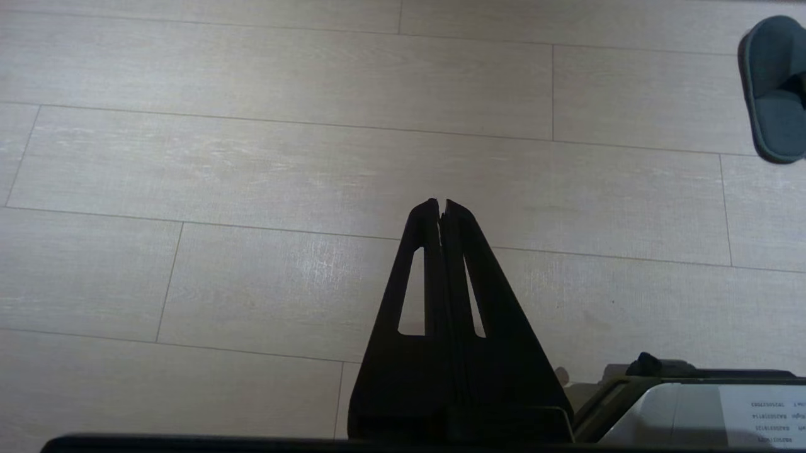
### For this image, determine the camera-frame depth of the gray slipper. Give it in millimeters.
702 millimeters

